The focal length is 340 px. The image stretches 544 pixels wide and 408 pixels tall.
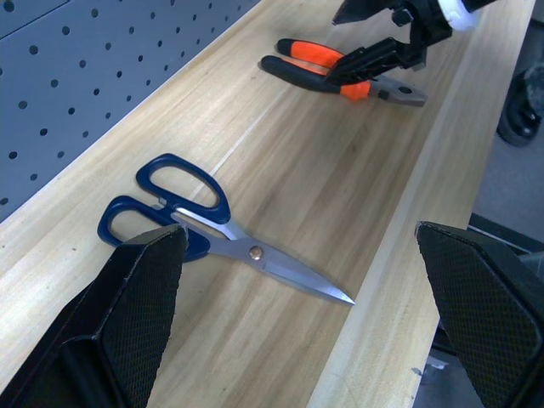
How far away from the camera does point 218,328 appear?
211 mm

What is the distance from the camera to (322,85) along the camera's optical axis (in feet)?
1.029

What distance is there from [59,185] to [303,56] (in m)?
0.250

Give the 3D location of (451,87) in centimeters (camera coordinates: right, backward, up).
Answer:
(18.4, -33.9, 12.0)

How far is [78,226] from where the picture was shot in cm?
23.9

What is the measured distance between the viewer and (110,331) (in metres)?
0.061

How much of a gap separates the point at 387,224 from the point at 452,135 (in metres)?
0.123

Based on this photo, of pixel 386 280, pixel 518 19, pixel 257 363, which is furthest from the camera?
pixel 518 19

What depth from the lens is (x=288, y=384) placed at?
0.647 ft

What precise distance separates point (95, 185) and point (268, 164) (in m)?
0.135

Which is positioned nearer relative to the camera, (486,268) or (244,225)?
(486,268)

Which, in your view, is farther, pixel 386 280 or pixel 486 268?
pixel 386 280

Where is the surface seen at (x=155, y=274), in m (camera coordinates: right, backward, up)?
(-0.027, -0.080, -0.016)

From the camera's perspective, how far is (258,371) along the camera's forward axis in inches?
7.86

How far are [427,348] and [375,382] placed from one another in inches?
1.62

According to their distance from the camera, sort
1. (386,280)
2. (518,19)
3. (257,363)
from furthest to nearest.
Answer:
(518,19), (386,280), (257,363)

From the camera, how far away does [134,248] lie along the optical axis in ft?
0.252

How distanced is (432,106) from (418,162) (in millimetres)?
75

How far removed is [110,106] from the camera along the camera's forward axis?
0.880 ft

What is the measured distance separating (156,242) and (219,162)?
19.8cm

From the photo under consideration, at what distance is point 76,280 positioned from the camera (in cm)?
21.8

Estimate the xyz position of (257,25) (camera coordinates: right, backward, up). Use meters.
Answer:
(-0.015, -0.373, 0.201)
